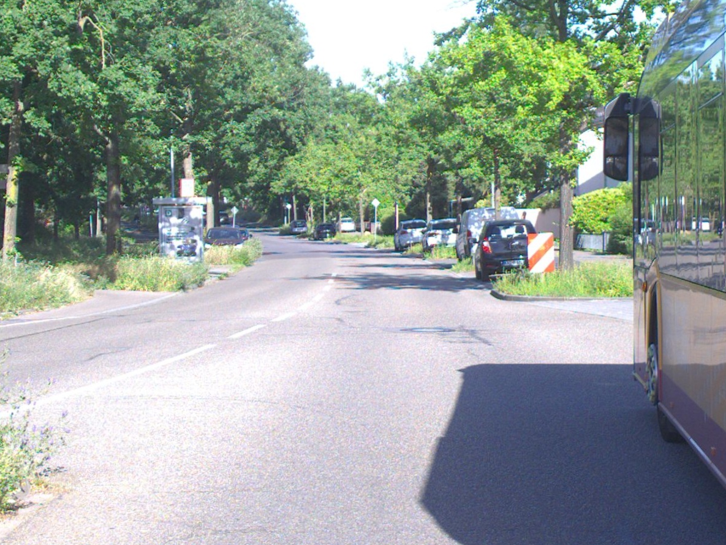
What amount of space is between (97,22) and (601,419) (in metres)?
28.9

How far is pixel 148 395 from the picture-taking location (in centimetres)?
1894

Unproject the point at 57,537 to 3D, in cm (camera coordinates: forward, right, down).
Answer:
(1030, -149, 129)

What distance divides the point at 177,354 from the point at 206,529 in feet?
46.7

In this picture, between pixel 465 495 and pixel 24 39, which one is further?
pixel 24 39

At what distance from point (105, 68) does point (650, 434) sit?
32.2m

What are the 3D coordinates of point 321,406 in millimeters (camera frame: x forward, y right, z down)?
(17521, -340, 1109)

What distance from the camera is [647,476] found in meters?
12.8

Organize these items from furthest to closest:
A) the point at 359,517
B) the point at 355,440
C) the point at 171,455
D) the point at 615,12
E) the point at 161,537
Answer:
the point at 615,12, the point at 355,440, the point at 171,455, the point at 359,517, the point at 161,537

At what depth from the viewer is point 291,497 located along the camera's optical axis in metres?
11.7

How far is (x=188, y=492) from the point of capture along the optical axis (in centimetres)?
1200

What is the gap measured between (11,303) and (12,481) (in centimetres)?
2825

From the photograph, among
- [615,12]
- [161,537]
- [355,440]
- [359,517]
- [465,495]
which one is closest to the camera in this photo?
[161,537]

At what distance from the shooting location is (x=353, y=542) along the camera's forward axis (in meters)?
10.2

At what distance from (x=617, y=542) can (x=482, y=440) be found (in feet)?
15.1

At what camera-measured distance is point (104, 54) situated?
45.3 metres

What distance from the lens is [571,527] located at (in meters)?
10.7

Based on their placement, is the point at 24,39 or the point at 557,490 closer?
the point at 557,490

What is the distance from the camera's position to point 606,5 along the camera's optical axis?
4286cm

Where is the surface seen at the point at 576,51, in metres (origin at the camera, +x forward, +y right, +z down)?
(39.91, 4.07, -4.18)

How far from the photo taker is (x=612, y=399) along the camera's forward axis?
1817cm

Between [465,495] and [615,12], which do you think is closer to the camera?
[465,495]

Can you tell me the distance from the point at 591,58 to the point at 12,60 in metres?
11.5
